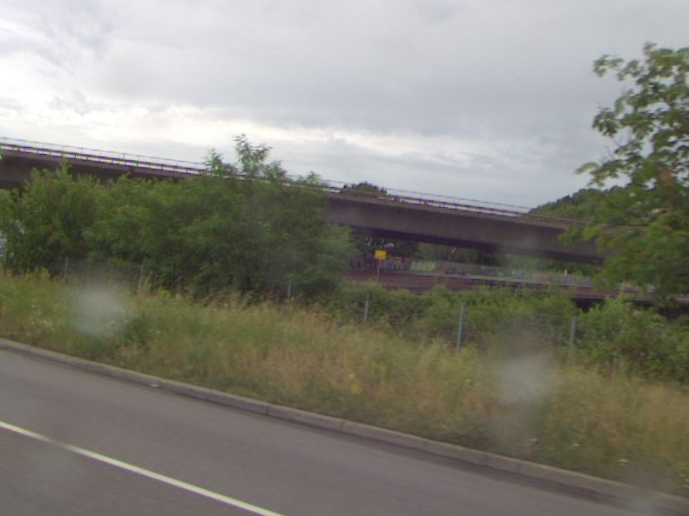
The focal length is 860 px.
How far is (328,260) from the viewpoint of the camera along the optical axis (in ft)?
70.2

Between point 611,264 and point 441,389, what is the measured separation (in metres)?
3.18

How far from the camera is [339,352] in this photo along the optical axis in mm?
12935

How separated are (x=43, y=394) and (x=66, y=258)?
2268 centimetres

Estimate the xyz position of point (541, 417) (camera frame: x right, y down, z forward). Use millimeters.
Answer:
(2280, 1774, 9788)

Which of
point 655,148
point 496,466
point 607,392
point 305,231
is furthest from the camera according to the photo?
point 305,231

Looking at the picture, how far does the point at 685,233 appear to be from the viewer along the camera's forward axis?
1107 centimetres

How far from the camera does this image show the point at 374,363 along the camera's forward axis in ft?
35.7

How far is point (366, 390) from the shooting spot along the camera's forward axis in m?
10.9

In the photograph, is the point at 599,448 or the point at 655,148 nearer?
the point at 599,448

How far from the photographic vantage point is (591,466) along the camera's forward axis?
28.0 ft

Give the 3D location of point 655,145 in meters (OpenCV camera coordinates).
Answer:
(4.57, -1.58, 12.59)

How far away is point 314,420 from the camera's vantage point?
1016 centimetres

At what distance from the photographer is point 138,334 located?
13.9 metres

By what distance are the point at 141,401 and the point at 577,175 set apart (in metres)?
6.04

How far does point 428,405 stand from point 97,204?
24876 millimetres

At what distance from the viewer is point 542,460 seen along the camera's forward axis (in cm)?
878

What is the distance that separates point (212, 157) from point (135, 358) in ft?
35.8

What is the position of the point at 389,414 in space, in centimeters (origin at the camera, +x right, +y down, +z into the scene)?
(55, 182, 1028)

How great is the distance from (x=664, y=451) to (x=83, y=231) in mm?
27197

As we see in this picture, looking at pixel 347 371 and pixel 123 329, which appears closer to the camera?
pixel 347 371

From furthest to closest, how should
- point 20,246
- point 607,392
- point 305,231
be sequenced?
point 20,246
point 305,231
point 607,392
